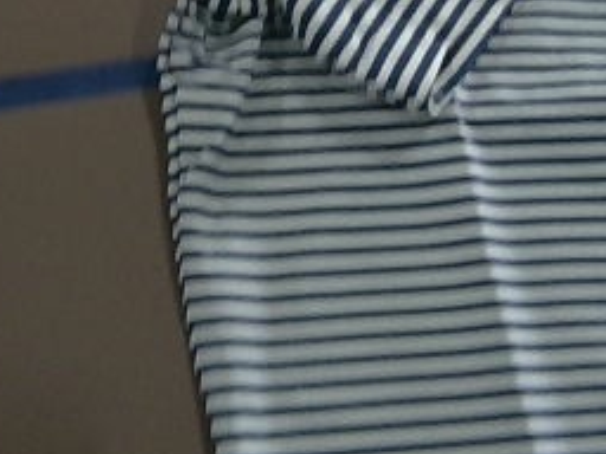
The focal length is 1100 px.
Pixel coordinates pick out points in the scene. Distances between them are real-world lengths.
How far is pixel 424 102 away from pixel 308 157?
0.130 ft

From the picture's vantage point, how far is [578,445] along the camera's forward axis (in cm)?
30.7

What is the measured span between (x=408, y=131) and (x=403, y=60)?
2.1cm

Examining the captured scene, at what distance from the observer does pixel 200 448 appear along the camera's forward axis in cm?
29.7

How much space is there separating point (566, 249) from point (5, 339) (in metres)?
0.161

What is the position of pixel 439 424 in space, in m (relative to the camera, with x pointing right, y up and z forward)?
(0.037, -0.054, 0.303)

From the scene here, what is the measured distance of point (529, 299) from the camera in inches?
12.53

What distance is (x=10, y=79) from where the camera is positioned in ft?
1.048

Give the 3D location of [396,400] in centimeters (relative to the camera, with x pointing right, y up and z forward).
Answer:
(2.6, -4.7, 30.4)

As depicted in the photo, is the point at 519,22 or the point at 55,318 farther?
the point at 519,22

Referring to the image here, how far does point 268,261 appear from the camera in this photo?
1.019 ft

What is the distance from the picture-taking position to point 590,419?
1.018ft

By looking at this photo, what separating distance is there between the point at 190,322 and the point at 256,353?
0.020 m

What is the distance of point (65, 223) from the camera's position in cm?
30.9

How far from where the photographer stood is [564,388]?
0.312 meters

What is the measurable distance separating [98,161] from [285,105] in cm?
5.6

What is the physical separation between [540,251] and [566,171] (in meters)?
0.028

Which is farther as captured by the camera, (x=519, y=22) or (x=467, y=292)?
(x=519, y=22)

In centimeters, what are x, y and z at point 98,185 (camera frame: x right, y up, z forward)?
(-5.8, 1.2, 31.3)

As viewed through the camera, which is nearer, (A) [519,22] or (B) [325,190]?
(B) [325,190]

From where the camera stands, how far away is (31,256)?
306 millimetres
